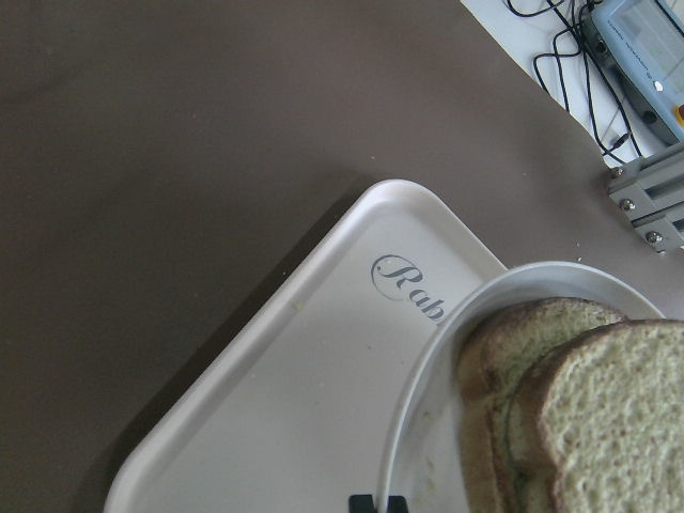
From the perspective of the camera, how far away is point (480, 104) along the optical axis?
13.29 inches

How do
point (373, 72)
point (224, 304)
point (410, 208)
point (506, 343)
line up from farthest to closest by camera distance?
1. point (373, 72)
2. point (410, 208)
3. point (224, 304)
4. point (506, 343)

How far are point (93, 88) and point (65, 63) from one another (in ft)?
0.050

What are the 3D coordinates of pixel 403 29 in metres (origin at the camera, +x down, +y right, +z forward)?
(-0.150, 0.040, 0.325)

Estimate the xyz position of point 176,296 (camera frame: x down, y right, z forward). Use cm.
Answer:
(1.6, -7.0, 20.9)

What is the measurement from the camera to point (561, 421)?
156 millimetres

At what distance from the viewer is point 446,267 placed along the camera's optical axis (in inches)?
10.92

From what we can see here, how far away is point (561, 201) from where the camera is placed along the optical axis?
0.345 m

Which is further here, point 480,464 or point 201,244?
point 201,244

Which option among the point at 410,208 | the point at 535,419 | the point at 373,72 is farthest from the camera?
the point at 373,72

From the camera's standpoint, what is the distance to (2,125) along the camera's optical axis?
0.199m

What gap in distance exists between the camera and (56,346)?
184 mm

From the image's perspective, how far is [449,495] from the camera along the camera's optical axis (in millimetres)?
173

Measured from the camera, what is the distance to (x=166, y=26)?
0.246 meters

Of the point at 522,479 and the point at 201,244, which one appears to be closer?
the point at 522,479

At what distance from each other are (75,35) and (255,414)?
0.613 ft

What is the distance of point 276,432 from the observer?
0.209m

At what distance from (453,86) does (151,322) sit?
24.4cm

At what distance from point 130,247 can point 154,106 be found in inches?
2.76

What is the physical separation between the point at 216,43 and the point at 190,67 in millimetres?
23

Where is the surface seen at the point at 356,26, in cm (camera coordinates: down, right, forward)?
(-14.4, 0.9, 30.6)

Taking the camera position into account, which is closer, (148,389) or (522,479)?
(522,479)

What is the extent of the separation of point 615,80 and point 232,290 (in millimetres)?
626
